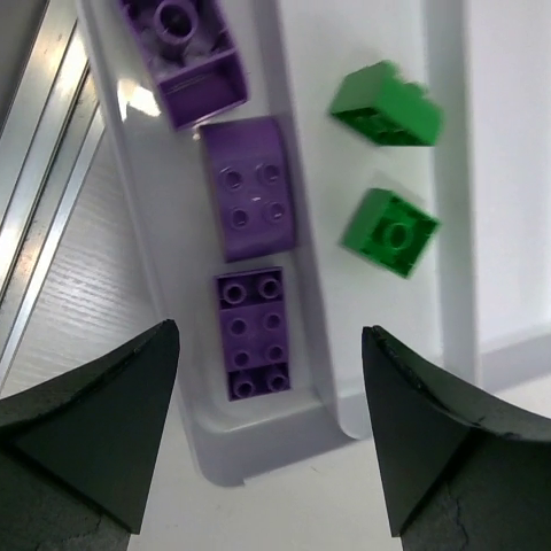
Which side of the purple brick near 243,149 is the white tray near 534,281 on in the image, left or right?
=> Right
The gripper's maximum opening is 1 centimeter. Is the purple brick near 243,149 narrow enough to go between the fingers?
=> No
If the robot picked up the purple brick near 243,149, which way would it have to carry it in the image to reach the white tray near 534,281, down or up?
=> Down
